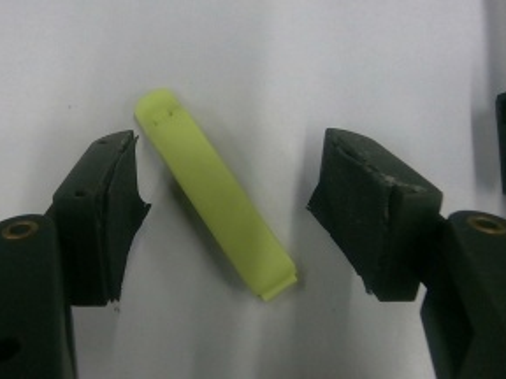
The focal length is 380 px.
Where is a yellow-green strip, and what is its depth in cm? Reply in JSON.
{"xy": [252, 248], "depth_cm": 9.4}
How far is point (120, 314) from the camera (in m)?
0.10
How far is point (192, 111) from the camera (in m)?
0.12
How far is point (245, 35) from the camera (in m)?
0.12
